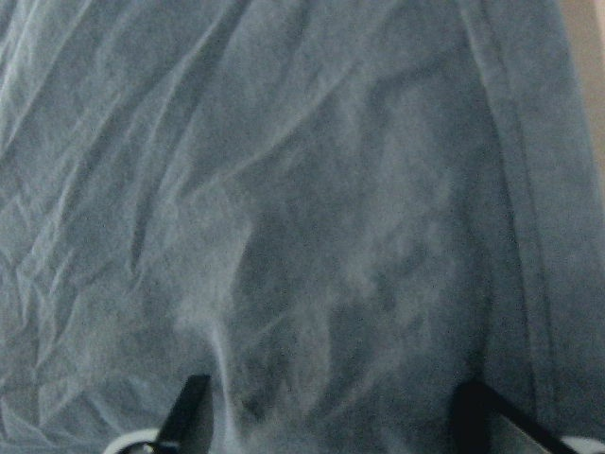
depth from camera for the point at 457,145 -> 0.149 meters
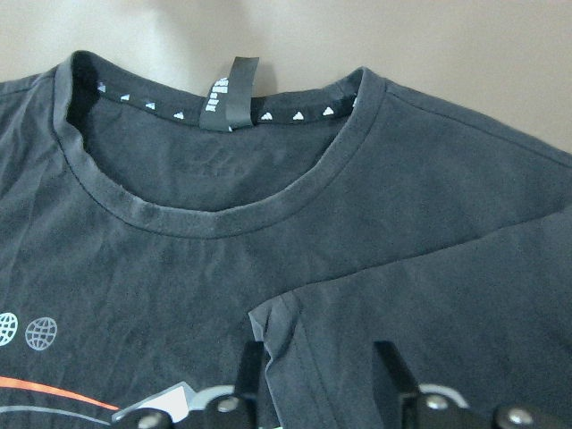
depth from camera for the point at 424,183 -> 0.238 meters
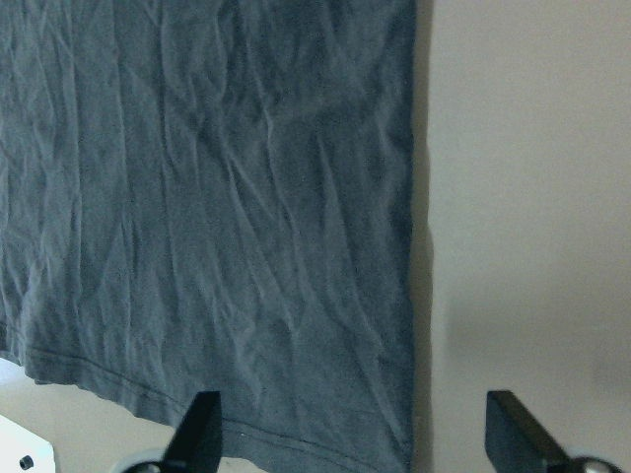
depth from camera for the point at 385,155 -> 0.184 meters
